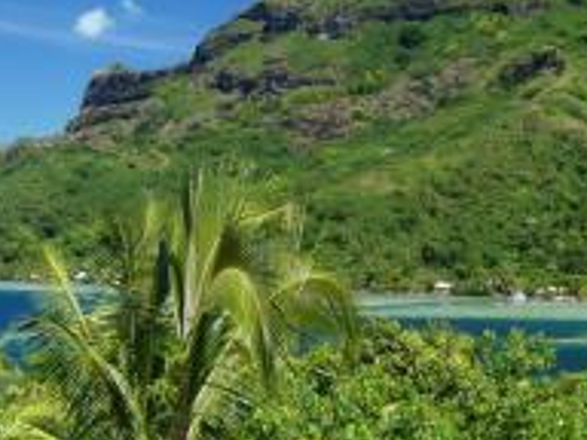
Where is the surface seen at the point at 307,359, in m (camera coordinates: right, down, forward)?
(0.19, 2.05, 18.79)

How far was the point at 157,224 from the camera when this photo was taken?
1063 centimetres

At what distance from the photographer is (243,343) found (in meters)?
10.3

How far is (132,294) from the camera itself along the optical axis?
10691 mm

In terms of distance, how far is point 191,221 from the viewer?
10330 mm

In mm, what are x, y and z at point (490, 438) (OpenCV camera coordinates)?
(2606, 2914, 17070)

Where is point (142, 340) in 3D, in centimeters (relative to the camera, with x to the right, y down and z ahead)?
(-129, 103, 1078)

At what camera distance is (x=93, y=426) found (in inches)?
453

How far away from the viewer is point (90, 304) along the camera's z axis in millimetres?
11373

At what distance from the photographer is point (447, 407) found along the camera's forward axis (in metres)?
17.4

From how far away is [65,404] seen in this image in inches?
470

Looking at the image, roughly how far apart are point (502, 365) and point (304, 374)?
109 inches

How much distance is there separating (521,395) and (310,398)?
2.87 metres

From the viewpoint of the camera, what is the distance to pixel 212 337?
1033cm

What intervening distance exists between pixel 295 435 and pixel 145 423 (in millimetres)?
4034
